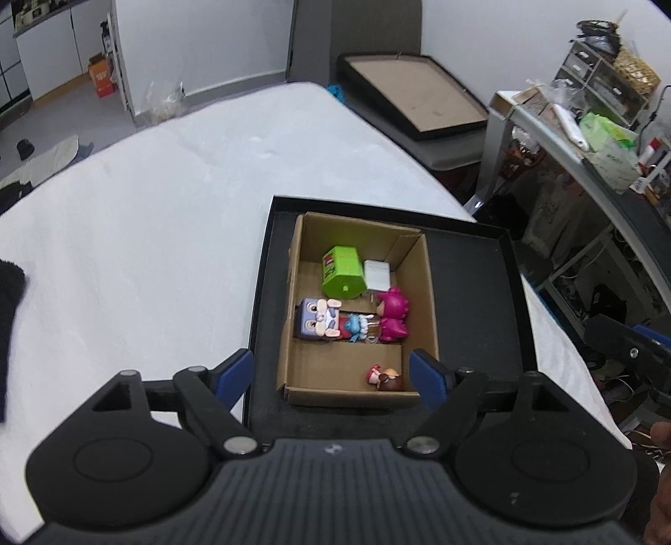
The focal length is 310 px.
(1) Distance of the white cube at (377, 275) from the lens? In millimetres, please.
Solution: The depth is 413 millimetres.
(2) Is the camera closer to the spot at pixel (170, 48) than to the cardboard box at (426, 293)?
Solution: No
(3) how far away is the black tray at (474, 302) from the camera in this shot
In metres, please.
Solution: It's 0.452 metres away.
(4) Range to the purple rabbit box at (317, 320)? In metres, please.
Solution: Somewhere near 0.350 metres.
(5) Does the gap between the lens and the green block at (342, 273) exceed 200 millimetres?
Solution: Yes
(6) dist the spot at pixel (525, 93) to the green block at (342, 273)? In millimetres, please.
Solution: I'd say 509 millimetres.
